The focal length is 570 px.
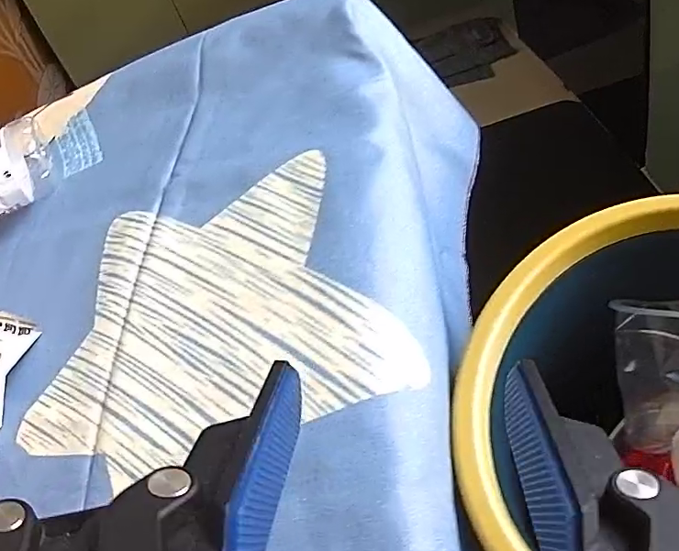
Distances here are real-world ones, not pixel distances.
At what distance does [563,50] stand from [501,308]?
3.682 ft

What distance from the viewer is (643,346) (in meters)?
0.27

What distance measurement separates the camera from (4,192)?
1.147ft

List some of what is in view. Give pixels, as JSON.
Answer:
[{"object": "clear plastic cup", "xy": [673, 361]}]

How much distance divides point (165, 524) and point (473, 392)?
0.612 feet

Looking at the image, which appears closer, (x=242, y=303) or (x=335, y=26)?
(x=242, y=303)

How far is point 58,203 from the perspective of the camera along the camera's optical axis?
376 millimetres

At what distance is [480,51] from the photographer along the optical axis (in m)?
1.54

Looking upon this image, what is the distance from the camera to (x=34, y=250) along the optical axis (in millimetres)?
350

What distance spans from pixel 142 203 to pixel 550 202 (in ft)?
3.18

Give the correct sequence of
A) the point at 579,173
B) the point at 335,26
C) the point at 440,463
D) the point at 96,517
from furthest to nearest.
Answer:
the point at 579,173 → the point at 335,26 → the point at 440,463 → the point at 96,517

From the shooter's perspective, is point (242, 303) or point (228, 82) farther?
point (228, 82)

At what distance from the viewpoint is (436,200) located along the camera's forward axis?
36.0 centimetres

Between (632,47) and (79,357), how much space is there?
38.03 inches

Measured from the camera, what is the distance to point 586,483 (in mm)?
78

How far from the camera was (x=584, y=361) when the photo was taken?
0.31 metres

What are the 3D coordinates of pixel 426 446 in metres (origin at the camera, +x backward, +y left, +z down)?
(-0.199, -0.031, 0.063)

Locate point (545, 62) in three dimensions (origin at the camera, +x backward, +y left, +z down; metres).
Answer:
(-1.296, -0.519, -0.542)
